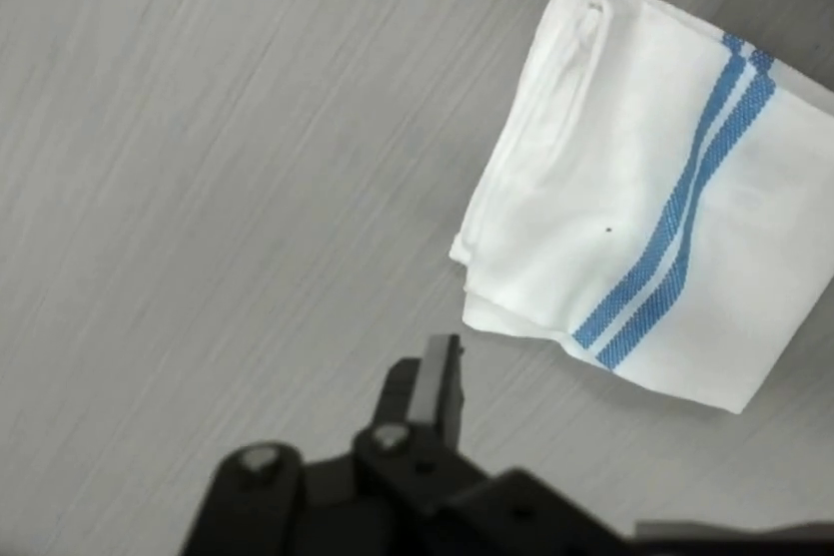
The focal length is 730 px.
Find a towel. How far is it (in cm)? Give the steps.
Position in the image: (690, 182)
Edge pixels: (500, 133), (826, 283)
Size in the image = √((826 − 500)² + (283 − 133)²) = 359 px
Actual size ≈ 15.9 cm
Depth = focal length × actual size / size in the image = 730 × 15.9 / 359 = 32.3 cm
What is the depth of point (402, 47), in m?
0.293
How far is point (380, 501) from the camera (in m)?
0.109
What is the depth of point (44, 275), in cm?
34.4
